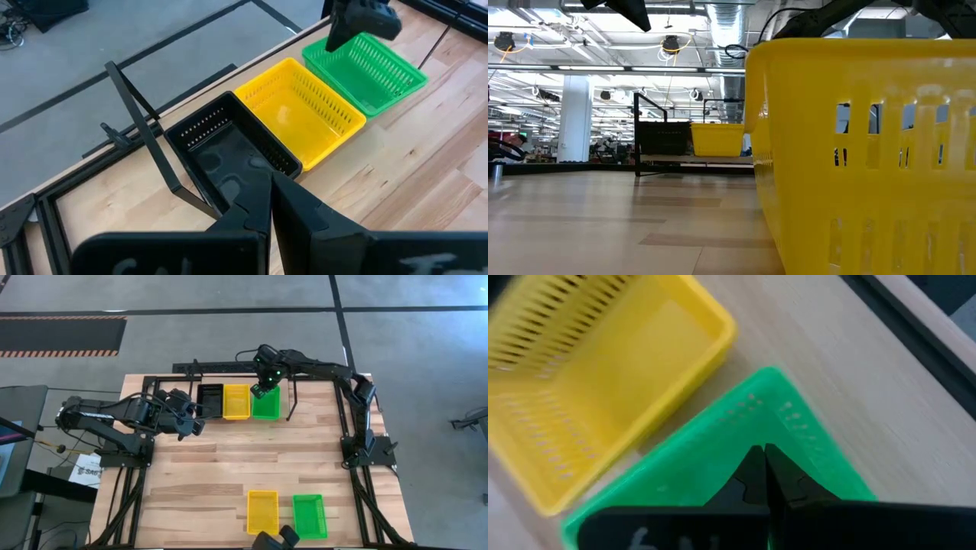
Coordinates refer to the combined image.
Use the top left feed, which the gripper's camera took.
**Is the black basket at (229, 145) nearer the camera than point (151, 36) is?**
Yes

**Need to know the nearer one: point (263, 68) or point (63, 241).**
Point (63, 241)

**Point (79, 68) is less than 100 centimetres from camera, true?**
No

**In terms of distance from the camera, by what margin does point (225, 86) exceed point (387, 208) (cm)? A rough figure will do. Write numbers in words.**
Twelve centimetres

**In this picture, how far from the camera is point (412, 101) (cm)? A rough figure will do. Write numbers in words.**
Forty-six centimetres

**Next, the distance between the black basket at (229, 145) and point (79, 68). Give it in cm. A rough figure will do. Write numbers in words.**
One hundred ninety-six centimetres

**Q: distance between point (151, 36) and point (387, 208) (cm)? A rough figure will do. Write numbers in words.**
Two hundred seven centimetres

